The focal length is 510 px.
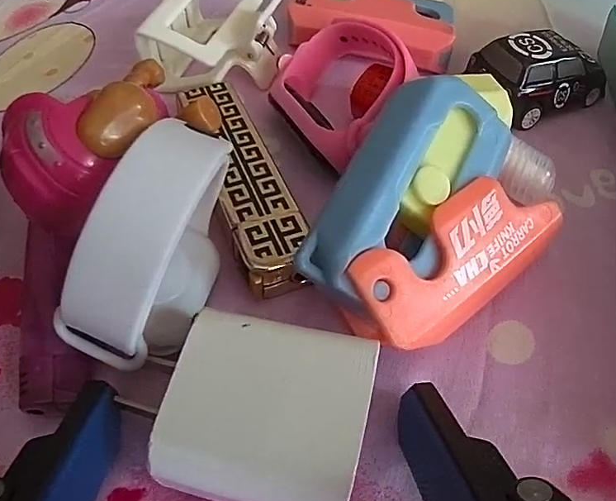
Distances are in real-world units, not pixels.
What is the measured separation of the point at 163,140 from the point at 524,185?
0.114 metres

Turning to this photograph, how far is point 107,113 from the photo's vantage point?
10.7cm

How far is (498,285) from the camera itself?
5.15 inches

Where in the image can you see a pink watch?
[344,85]

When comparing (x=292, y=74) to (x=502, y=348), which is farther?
(x=292, y=74)

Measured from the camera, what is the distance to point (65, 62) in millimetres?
200

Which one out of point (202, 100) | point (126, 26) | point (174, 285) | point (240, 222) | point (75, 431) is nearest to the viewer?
point (75, 431)

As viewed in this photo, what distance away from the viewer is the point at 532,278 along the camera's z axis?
0.145 m

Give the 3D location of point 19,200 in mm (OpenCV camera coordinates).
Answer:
(-67, -12, 105)

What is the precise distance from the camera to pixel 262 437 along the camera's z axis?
94 millimetres

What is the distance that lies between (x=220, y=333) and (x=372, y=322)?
36 mm

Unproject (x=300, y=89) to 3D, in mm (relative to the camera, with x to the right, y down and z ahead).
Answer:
(-2, -60, 183)

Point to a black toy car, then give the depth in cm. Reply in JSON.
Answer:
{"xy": [537, 71], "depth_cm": 16.7}

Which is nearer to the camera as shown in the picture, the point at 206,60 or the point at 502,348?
the point at 502,348

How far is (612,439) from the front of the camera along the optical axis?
0.377 ft

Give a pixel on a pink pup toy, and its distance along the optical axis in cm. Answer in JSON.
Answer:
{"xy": [72, 142], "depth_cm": 10.3}

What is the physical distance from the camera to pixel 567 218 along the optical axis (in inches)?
6.22

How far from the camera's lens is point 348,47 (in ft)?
0.611

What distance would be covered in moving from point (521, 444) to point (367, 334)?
5.0 centimetres

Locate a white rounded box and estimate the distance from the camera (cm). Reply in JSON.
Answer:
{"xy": [269, 422], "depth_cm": 9.6}

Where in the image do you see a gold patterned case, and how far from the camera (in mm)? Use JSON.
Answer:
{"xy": [262, 200], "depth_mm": 143}

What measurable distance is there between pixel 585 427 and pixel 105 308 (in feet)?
0.407

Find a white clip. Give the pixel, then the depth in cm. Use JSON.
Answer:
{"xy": [207, 30], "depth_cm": 17.8}
